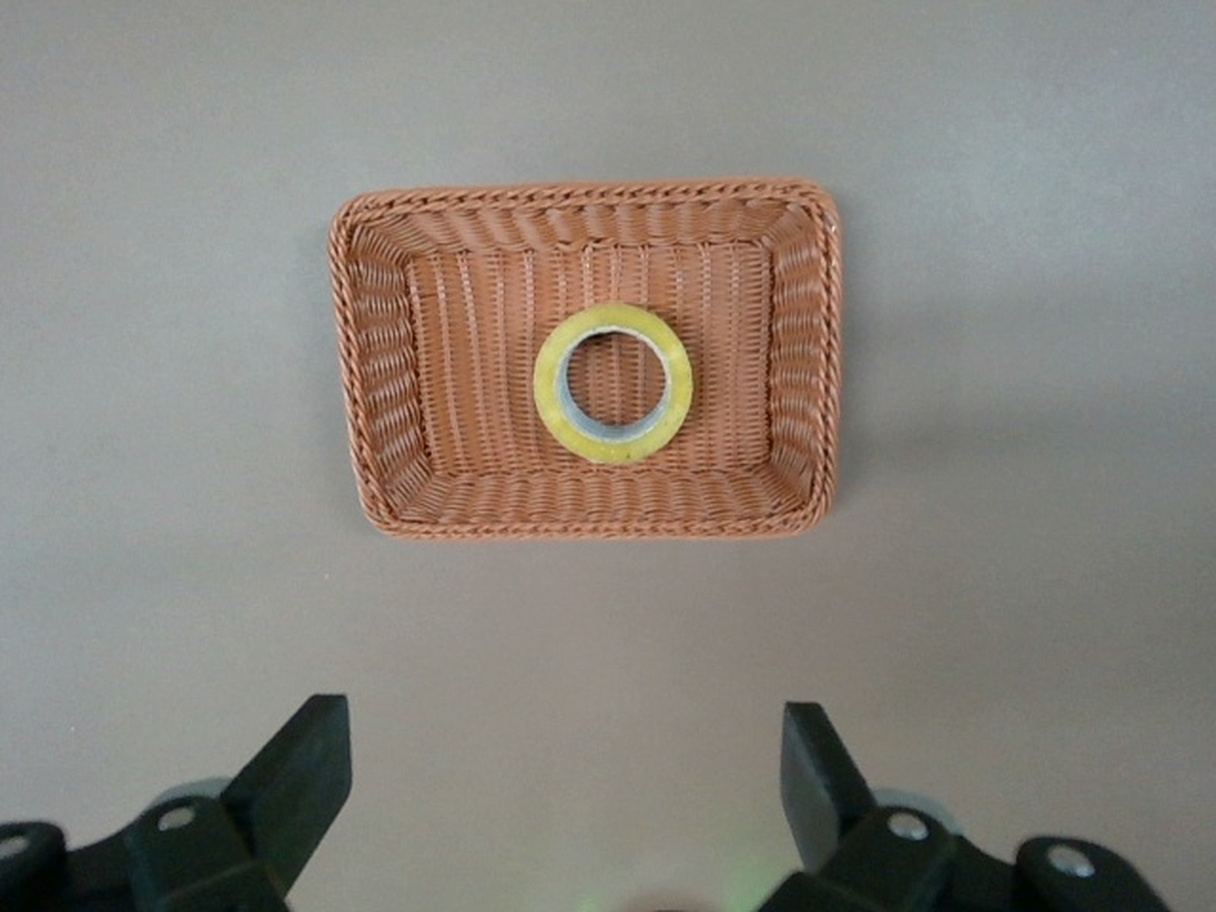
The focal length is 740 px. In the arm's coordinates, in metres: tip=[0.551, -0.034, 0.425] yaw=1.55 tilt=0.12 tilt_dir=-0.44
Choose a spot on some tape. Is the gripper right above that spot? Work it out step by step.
Tape: pixel (589, 437)
Where the gripper would land: (624, 448)
Gap right in the image ≈ -0.025 m
Gap up in the image ≈ 0.008 m
Image right, in the arm's axes = (cos(yaw), sin(yaw)) = (cos(1.55), sin(1.55)) = (0.021, 1.000)
Image up, in the arm's axes = (-sin(yaw), cos(yaw)) = (-1.000, 0.021)
Move = gap right * image right + gap up * image up = -0.025 * (0.021, 1.000) + 0.008 * (-1.000, 0.021) = (-0.009, -0.025) m
Target = tip + move = (0.551, -0.034) + (-0.009, -0.025) = (0.542, -0.059) m
Distance to move = sqrt((-0.009)^2 + (-0.025)^2) = 0.027 m
Lined up (within 0.02 m)? 0.027 >= 0.02, so no
